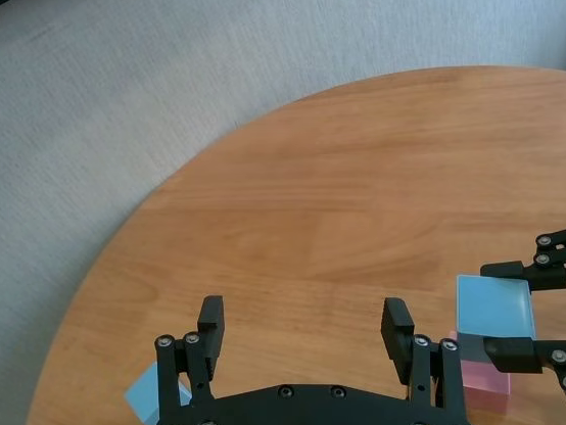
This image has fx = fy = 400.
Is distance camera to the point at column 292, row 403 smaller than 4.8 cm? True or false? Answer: false
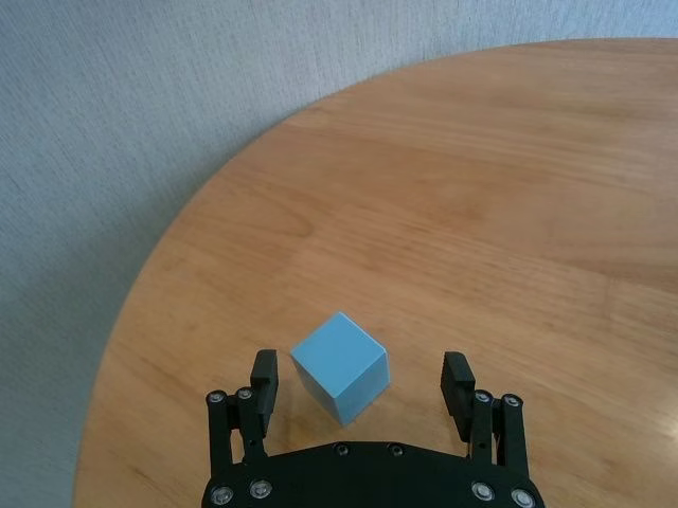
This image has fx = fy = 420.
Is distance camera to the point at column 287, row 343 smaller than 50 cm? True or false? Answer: true
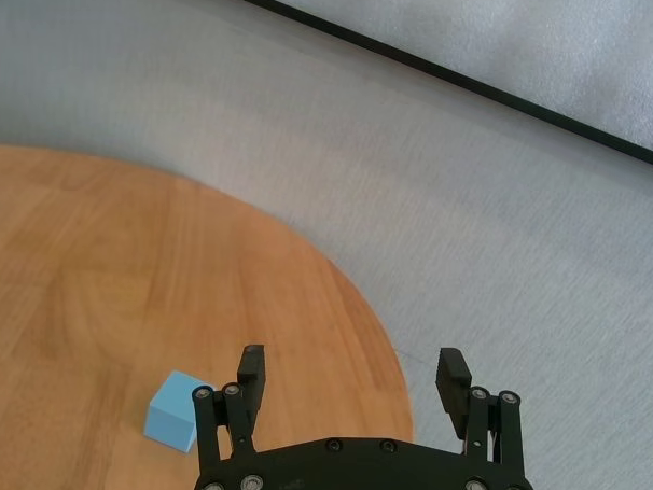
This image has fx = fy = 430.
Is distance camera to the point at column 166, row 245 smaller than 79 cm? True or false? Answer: true
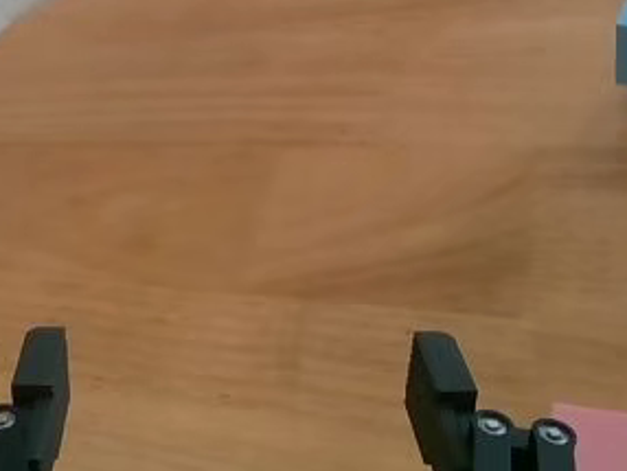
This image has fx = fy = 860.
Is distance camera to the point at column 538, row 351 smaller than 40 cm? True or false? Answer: true
